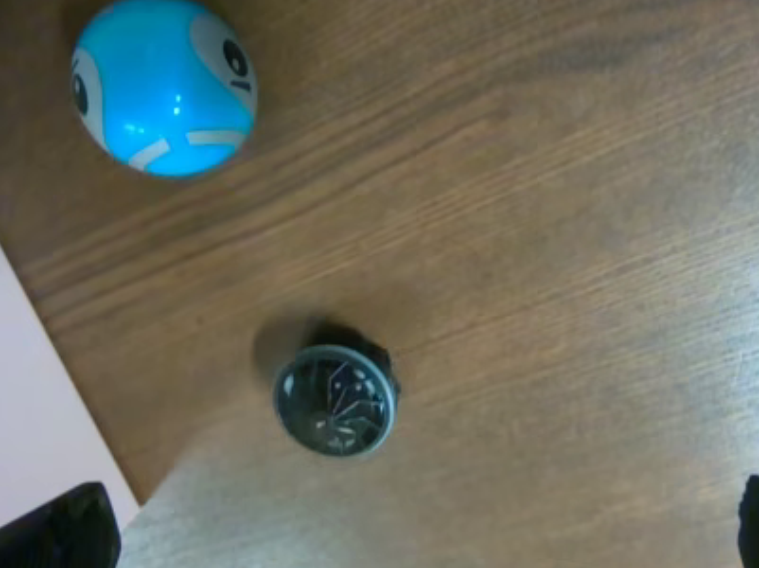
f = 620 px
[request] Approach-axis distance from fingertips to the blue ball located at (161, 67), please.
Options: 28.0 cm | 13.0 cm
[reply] 13.0 cm
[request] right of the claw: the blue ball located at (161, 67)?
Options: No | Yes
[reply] No
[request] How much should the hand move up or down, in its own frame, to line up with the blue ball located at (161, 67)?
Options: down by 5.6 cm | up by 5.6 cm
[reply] up by 5.6 cm
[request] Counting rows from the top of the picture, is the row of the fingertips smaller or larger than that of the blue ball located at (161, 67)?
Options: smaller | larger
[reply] larger
